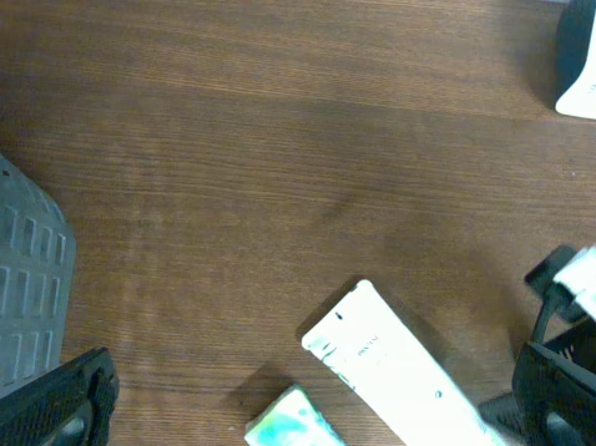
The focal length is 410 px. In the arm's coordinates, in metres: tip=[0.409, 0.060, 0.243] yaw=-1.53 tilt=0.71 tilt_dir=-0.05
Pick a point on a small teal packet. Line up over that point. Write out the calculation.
Small teal packet: at (289, 427)
Going straight down, the gripper lands at: (293, 340)
Offset right in the image ≈ -0.002 m
Offset up in the image ≈ -0.063 m
Image right, in the arm's axes = (cos(yaw), sin(yaw)) = (cos(-1.53), sin(-1.53)) = (0.041, -0.999)
Image up, in the arm's axes = (-sin(yaw), cos(yaw)) = (0.999, 0.041)
Move = offset right × image right + offset up × image up = -0.002 × (0.041, -0.999) + (-0.063) × (0.999, 0.041) = (-0.063, -0.001) m
New position = tip + move = (0.409, 0.060) + (-0.063, -0.001) = (0.346, 0.059) m
Distance to move = √((-0.063)² + (-0.001)²) = 0.063 m
Lined up before moving (within 0.02 m)? 0.063 ≥ 0.02, so no
